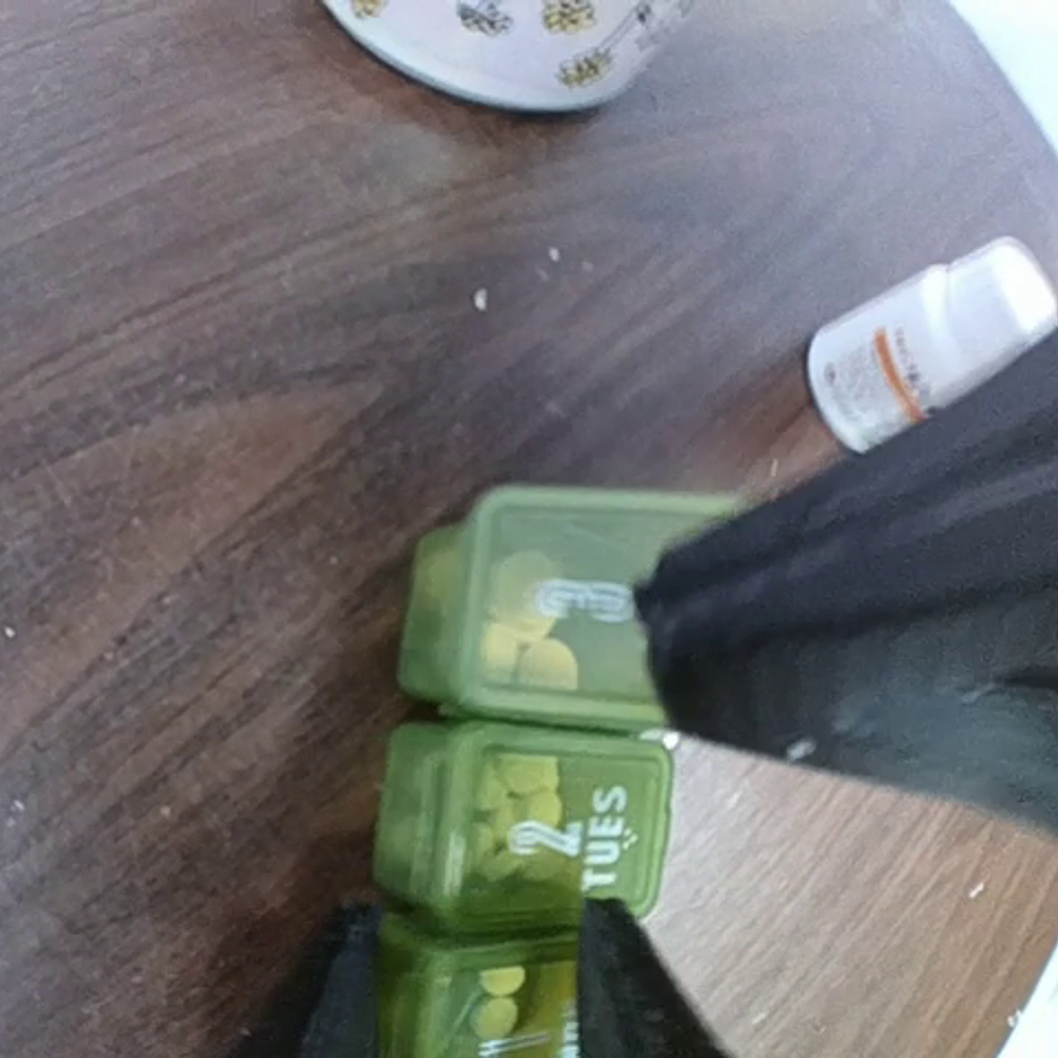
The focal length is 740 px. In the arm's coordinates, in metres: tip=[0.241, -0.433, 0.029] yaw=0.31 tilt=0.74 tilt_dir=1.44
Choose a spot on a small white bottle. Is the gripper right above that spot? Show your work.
Small white bottle: at (929, 340)
Going straight down, the gripper lands at: (479, 936)
Gap right in the image: about 0.093 m
Gap up in the image: about 0.105 m
Image right, in the arm's axes = (cos(yaw), sin(yaw)) = (cos(0.31), sin(0.31)) = (0.952, 0.305)
Image up, in the arm's axes = (-sin(yaw), cos(yaw)) = (-0.305, 0.952)
Move = gap right * image right + gap up * image up = 0.093 * (0.952, 0.305) + 0.105 * (-0.305, 0.952) = (0.057, 0.128) m
New position = tip + move = (0.241, -0.433) + (0.057, 0.128) = (0.298, -0.305) m
Length of the move = sqrt(0.057^2 + 0.128^2) = 0.140 m
Lined up (within 0.02 m)? 0.140 >= 0.02, so no
